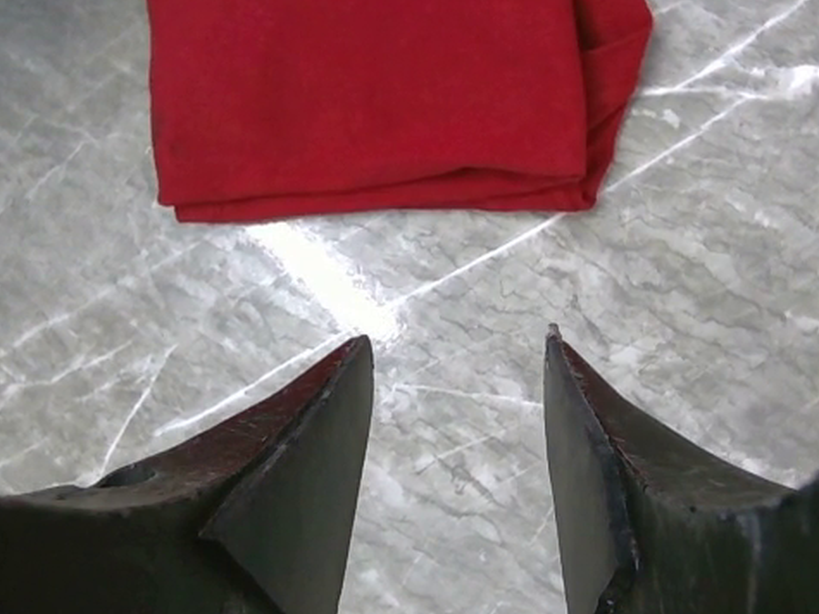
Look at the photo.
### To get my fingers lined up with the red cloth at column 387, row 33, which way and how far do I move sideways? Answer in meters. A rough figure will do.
I'd say 0.04 m to the left.

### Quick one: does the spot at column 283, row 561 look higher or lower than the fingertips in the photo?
The spot at column 283, row 561 is lower in the photo.

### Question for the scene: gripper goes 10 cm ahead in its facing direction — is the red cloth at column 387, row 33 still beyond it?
yes

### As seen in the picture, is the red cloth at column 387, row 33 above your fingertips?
Yes.

